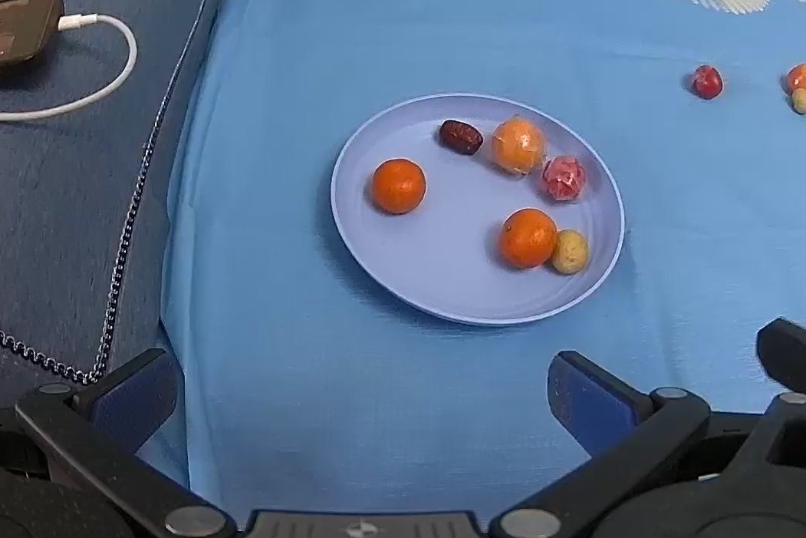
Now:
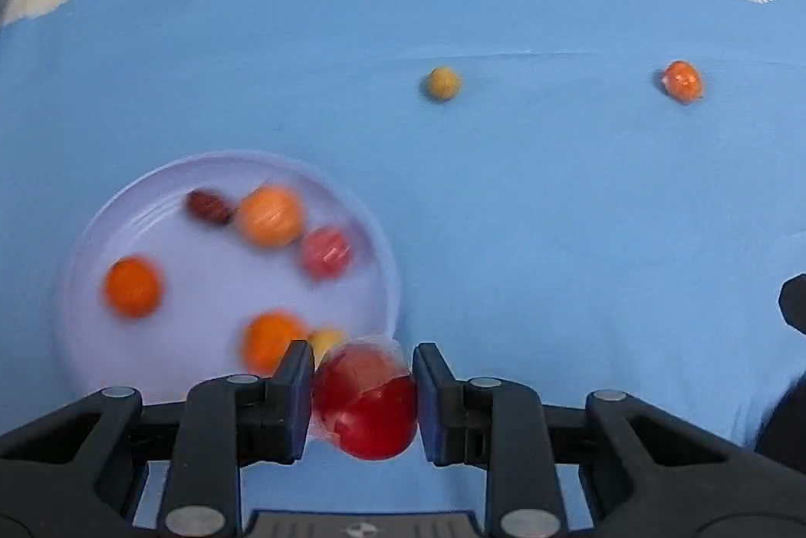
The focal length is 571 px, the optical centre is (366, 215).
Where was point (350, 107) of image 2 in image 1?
[565, 82]
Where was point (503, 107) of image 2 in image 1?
[685, 98]
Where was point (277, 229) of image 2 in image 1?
[525, 153]
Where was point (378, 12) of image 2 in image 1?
[579, 16]
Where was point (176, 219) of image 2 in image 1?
[430, 142]
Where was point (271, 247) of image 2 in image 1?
[517, 168]
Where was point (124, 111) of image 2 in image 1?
[370, 62]
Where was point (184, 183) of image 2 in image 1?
[436, 114]
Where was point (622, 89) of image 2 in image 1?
[775, 97]
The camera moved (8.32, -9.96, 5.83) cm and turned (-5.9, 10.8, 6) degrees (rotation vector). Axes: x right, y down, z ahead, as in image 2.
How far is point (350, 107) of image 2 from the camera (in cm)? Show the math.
Same point in image 1: (565, 82)
Lens distortion: too large to triangulate
Depth ≈ 42.8 cm
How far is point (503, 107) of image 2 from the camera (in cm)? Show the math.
Same point in image 1: (685, 98)
Lens distortion: too large to triangulate
Depth ≈ 43.7 cm
